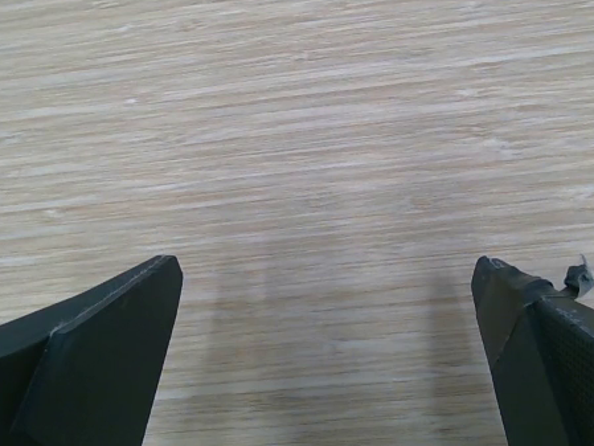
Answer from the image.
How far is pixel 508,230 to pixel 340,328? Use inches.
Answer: 2.7 inches
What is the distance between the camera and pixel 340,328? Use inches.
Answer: 7.0 inches
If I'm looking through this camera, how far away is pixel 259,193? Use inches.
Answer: 8.0 inches
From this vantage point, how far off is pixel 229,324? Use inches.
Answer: 7.3 inches
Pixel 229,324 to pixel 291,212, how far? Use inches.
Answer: 1.9 inches
